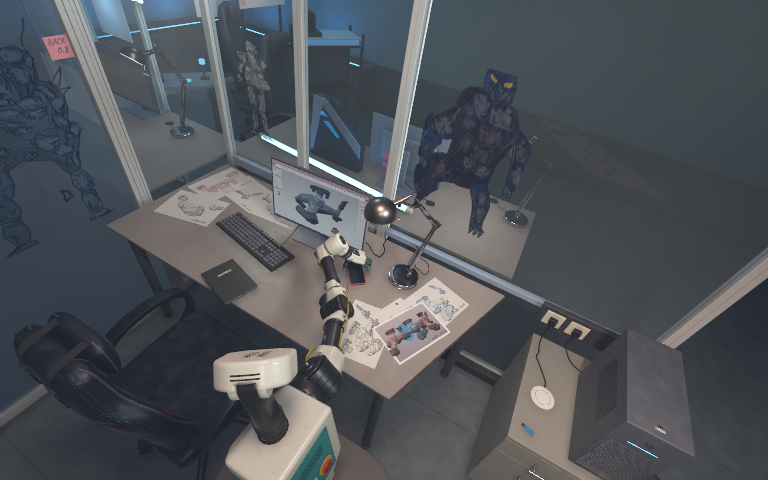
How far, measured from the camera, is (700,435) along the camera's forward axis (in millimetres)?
2111

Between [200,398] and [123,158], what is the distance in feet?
3.759

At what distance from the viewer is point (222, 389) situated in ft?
2.156

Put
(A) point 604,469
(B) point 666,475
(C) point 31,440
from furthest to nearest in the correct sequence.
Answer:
(B) point 666,475 > (C) point 31,440 > (A) point 604,469

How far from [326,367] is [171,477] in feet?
4.278

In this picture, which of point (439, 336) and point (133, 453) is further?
point (133, 453)

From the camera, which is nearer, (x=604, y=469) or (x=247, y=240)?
(x=604, y=469)

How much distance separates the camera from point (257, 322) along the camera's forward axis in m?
2.264

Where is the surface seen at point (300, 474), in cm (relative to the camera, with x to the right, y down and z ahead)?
(-18.0, 50.6, 76.4)

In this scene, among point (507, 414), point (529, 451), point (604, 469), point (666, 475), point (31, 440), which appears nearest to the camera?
point (604, 469)

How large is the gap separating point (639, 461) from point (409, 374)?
2.570 ft

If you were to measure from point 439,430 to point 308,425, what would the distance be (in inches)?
54.43

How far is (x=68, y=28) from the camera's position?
50.62 inches

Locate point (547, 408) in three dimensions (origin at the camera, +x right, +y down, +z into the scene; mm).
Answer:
(678, 699, 1470)

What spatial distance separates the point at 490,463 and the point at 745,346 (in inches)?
99.24

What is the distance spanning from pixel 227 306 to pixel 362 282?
3.863ft

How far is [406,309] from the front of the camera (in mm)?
1567

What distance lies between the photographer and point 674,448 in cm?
104.4

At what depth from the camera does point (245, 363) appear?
2.148 feet

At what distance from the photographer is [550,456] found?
134.1cm

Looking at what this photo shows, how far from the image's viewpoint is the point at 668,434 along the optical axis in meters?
1.062

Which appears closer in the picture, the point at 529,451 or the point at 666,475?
the point at 529,451

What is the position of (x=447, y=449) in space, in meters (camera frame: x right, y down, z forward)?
(0.335, 1.104, 1.867)
